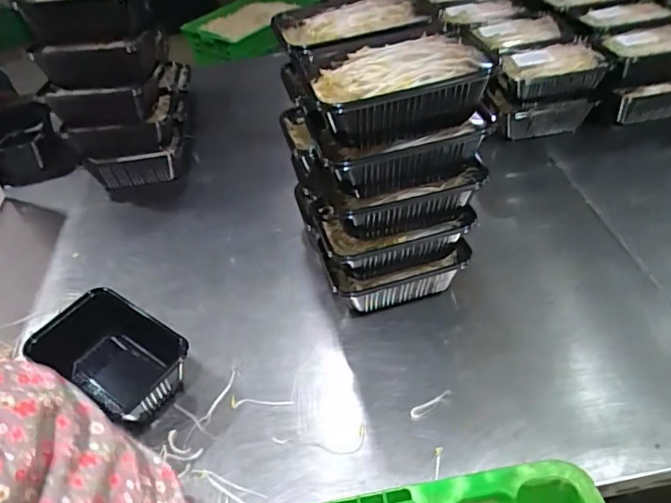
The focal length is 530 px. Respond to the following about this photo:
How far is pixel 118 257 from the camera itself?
0.813 m

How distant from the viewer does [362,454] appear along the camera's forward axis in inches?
21.74

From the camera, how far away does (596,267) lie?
70.9 centimetres

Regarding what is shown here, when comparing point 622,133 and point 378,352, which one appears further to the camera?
point 622,133

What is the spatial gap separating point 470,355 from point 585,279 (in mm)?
198

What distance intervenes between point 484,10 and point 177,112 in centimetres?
66.8

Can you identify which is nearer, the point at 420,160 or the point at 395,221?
the point at 420,160

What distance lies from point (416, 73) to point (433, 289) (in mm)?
303

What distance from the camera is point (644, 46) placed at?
87.8 cm

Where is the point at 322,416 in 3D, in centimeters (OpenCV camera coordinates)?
(-1.5, 18.5, 59.0)

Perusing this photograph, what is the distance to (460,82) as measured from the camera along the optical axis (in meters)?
0.486

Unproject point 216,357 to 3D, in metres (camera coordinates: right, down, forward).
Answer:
(-0.152, 0.135, 0.669)

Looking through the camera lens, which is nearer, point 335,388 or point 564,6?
point 335,388

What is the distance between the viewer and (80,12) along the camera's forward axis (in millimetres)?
737

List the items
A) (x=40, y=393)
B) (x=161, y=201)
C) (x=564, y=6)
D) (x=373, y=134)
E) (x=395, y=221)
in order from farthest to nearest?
(x=564, y=6) > (x=161, y=201) > (x=395, y=221) > (x=373, y=134) > (x=40, y=393)

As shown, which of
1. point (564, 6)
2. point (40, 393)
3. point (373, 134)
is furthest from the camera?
point (564, 6)

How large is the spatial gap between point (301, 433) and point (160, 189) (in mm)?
562

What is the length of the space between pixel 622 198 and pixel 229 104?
0.821m

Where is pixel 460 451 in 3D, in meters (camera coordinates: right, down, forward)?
(0.131, 0.209, 0.549)

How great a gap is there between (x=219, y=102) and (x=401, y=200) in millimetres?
780

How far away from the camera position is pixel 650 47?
86.8 cm

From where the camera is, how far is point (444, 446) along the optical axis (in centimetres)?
55.3

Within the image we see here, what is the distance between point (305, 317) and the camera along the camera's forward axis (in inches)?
27.67
